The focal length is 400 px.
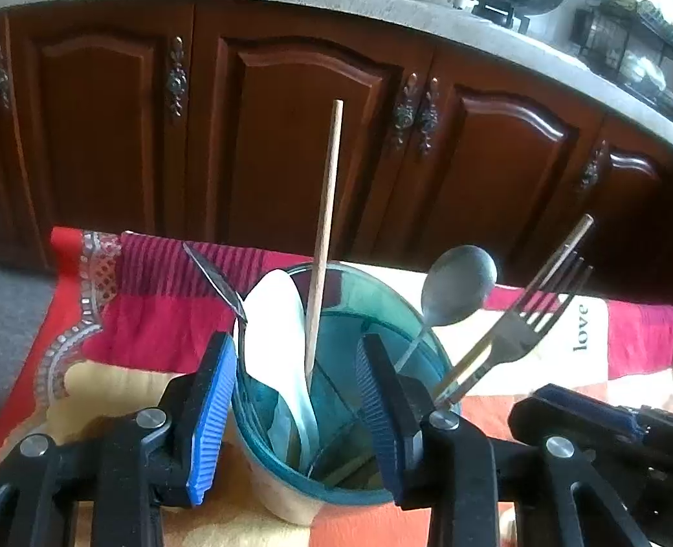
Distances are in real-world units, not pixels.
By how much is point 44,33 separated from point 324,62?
0.53 m

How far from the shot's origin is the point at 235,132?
66.1cm

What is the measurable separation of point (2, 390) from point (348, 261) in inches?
34.05

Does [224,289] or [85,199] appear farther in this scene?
[85,199]

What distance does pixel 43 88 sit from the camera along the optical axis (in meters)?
0.55

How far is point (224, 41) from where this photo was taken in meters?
0.55

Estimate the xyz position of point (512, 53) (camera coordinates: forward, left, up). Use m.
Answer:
(0.553, -0.309, 0.362)

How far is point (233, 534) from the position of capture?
0.22 metres

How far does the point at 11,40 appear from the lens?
1.541ft

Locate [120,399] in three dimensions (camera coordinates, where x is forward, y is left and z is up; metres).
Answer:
(0.267, 0.165, -0.101)

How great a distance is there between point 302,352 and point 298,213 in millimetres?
593

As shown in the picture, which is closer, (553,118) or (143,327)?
(143,327)

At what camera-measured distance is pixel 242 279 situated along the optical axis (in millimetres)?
333

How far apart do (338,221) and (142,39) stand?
1.679 ft

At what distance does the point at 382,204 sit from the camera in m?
0.77

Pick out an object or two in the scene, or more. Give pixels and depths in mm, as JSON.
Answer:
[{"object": "grey metal spoon", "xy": [455, 290], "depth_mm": 217}, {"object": "white plastic spoon", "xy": [277, 339], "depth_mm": 191}, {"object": "steel fork", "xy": [527, 326], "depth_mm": 171}, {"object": "slim wooden chopstick", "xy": [324, 242], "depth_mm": 204}, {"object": "teal translucent plastic utensil holder", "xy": [339, 449], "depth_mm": 212}]

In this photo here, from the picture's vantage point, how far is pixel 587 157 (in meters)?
0.70

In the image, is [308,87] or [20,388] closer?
[20,388]
